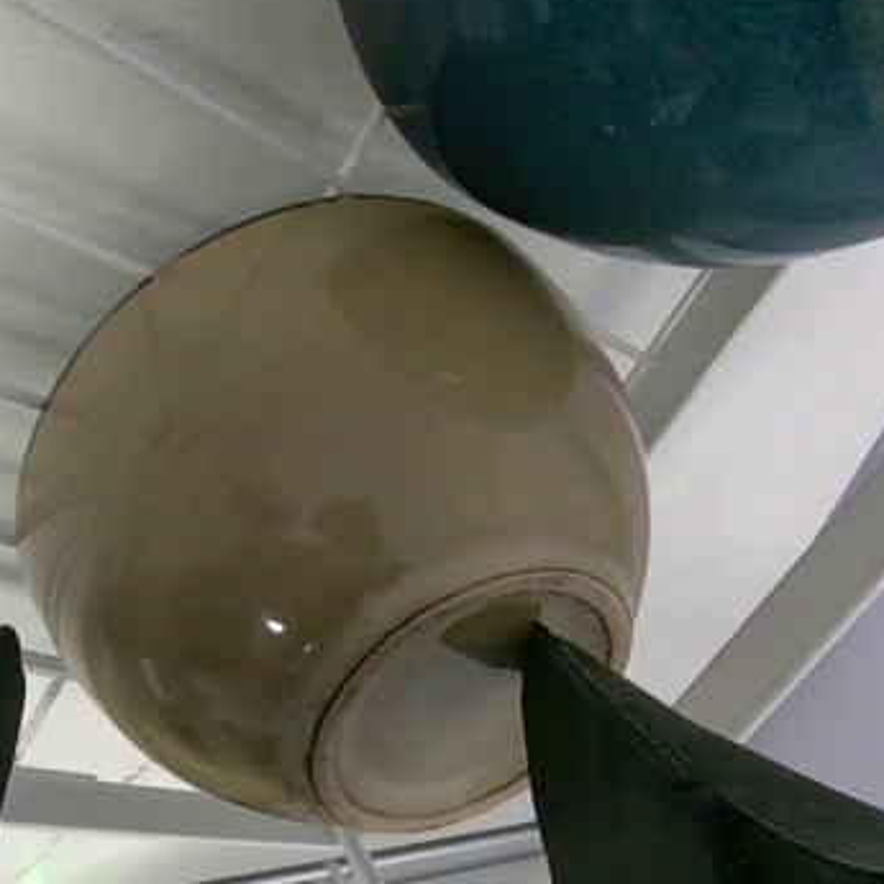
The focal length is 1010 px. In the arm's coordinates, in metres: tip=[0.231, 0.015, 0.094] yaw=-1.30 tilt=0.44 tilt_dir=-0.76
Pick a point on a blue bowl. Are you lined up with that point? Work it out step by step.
Blue bowl: at (705, 93)
Where the gripper would land: (265, 655)
Offset right in the picture ≈ 0.051 m
Offset up in the picture ≈ 0.076 m
Picture right, in the arm's axes = (cos(yaw), sin(yaw)) = (cos(-1.30), sin(-1.30)) = (0.267, -0.964)
Picture up, in the arm's axes = (-sin(yaw), cos(yaw)) = (0.964, 0.267)
Move = offset right · picture right + offset up · picture up = 0.051 · (0.267, -0.964) + 0.076 · (0.964, 0.267) = (0.087, -0.029) m
Target = tip + move = (0.231, 0.015) + (0.087, -0.029) = (0.318, -0.014) m
Length of the move = √(0.087² + (-0.029)²) = 0.092 m
Lined up (within 0.02 m)? 0.092 ≥ 0.02, so no
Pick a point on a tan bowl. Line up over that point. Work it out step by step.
Tan bowl: at (336, 457)
Where the gripper would land: (265, 655)
Offset right in the picture ≈ 0.011 m
Offset up in the picture ≈ 0.032 m
Picture right, in the arm's axes = (cos(yaw), sin(yaw)) = (cos(-1.30), sin(-1.30)) = (0.267, -0.964)
Picture up, in the arm's axes = (-sin(yaw), cos(yaw)) = (0.964, 0.267)
Move = offset right · picture right + offset up · picture up = 0.011 · (0.267, -0.964) + 0.032 · (0.964, 0.267) = (0.034, -0.002) m
Target = tip + move = (0.231, 0.015) + (0.034, -0.002) = (0.265, 0.013) m
Length of the move = √(0.034² + (-0.002)²) = 0.034 m
Lined up before the move (within 0.02 m)? 0.034 ≥ 0.02, so no
